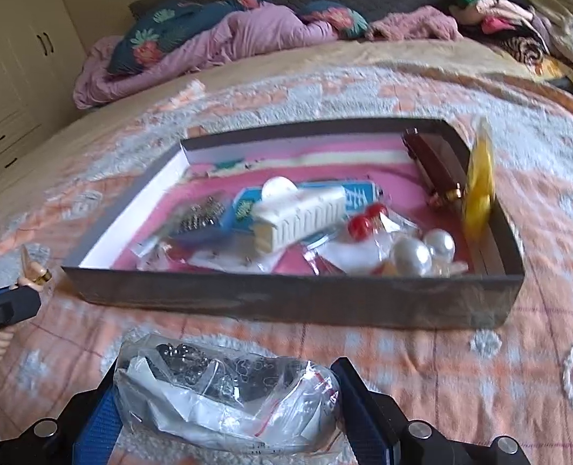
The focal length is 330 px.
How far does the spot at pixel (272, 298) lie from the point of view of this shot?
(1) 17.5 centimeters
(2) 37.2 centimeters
1
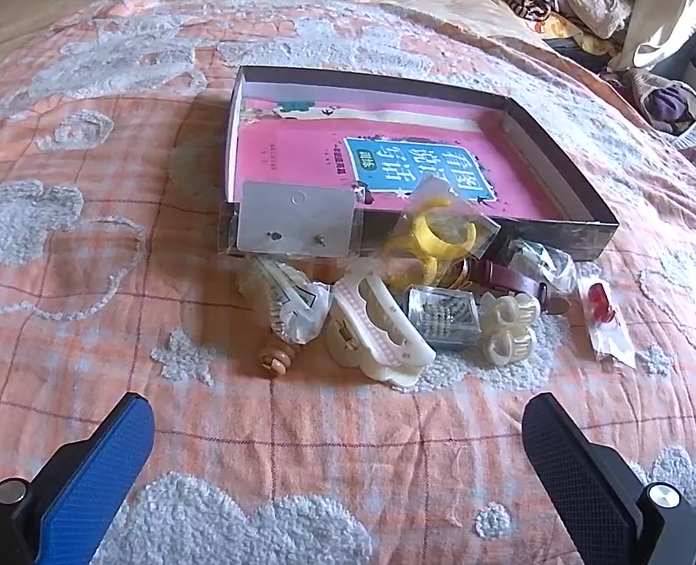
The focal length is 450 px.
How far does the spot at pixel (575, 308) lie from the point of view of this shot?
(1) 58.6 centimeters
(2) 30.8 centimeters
2
